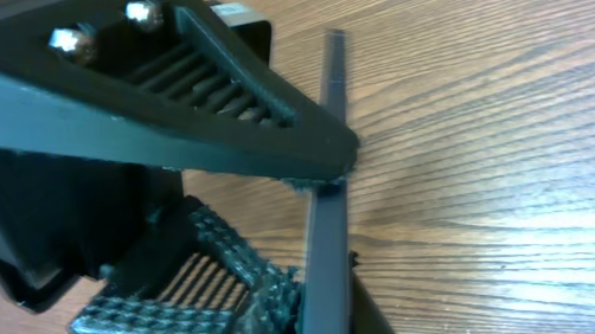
How long would a straight line from the point at (454,154) to the point at (108,102) be in centimeters? A rough figure will do. Spell it out.
Answer:
Twenty-four centimetres.
Work out how far the point at (192,185) is from the camera's viewpoint. (in centimeters) A rough figure will do. Spell it out.
Answer:
Forty-one centimetres.
The point at (192,185) to the point at (333,121), how far in centimeters? A rough figure will do. Spell it out.
Answer:
Thirty-four centimetres.
depth of the point at (544,181)
(in centimeters) A rough figure will do. Spell it out.
Answer:
Twenty-three centimetres.
